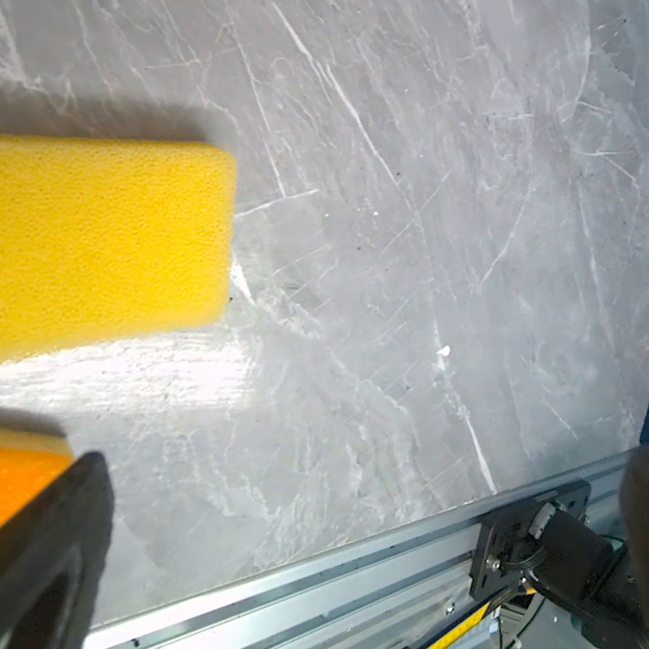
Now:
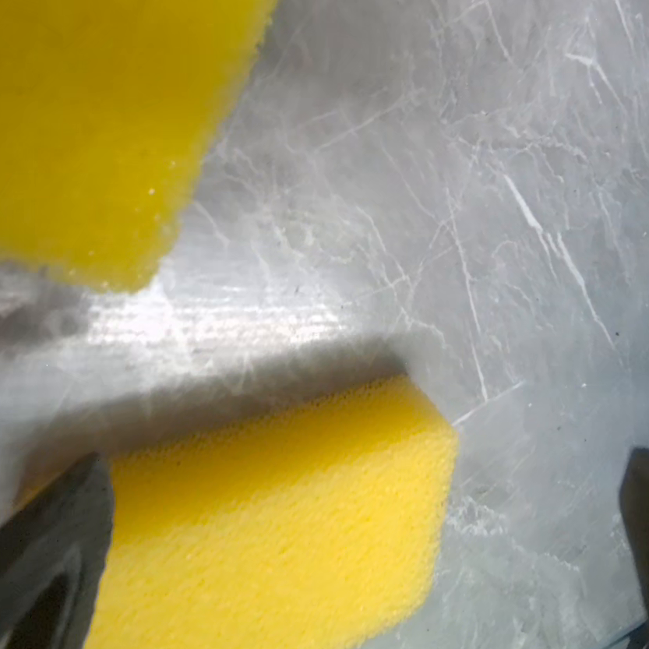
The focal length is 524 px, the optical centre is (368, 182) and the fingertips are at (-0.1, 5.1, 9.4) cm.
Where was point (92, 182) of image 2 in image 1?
out of view
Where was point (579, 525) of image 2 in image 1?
[398, 361]
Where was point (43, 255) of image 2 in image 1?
out of view
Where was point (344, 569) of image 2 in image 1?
[148, 247]
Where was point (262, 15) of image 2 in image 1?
out of view
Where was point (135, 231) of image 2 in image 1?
out of view
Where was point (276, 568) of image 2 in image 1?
[88, 217]
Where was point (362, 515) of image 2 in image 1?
[159, 199]
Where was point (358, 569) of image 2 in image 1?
[160, 251]
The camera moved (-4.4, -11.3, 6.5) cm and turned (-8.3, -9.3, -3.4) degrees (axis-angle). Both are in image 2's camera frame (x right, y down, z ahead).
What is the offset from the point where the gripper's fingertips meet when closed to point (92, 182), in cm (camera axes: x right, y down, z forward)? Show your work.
Same point in image 1: out of view, so can't triangulate
Estimated depth ≈ 9.1 cm
Right of the camera = (x - centre x) × depth / focal length = (92 - 368) × 9.1 / 524 = -4.8 cm
Down from the camera = (y - centre y) × depth / focal length = (182 - 182) × 9.1 / 524 = 0.0 cm
Offset = (right, down, depth) - fingertips = (-4.8, 0.0, 9.1) - (-0.1, 5.1, 9.4) = (-4.7, -5.1, -0.3) cm
Would the fingertips close on that exact spot? no
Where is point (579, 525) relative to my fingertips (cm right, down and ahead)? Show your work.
Same point in image 1: (398, 361)
Lens distortion: small
Without the rotation = (398, 361) rotated by (8.3, 9.3, 3.4) degrees = (474, 286)
Disparity in y = 286 - 525 = -239 px
Pixels from centre = 286 - 182 = 104 px
Depth = (focal length × move down - pixels from centre × move ahead) / disparity = (524 × (-11.3) - 104 × 6.5) / (-239) = (-5921.2 - 676) / (-239) = -6597.2 / (-239) = 27.6 cm
Right of the camera ≈ 11.2 cm
Down from the camera ≈ 16.9 cm
Offset = (right, down, depth) - fingertips = (11.2, 16.9, 27.6) - (-0.1, 5.1, 9.4) = (11.3, 11.8, 18.2) cm
Would the fingertips close on that exact spot? no
